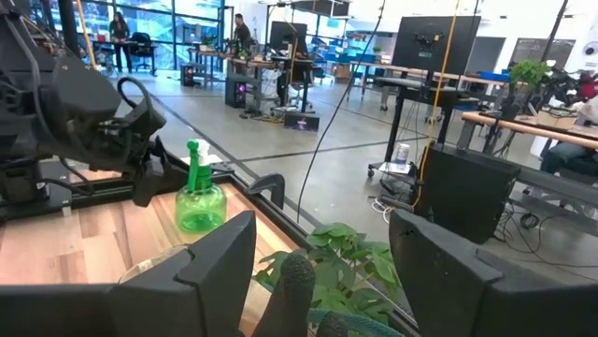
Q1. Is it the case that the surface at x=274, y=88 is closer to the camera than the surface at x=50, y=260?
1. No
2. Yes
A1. 1

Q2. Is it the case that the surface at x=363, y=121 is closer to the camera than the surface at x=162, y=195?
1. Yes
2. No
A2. 2

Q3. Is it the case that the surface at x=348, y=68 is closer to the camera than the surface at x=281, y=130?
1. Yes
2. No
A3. 2

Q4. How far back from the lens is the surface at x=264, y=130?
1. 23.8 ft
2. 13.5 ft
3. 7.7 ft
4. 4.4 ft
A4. 2

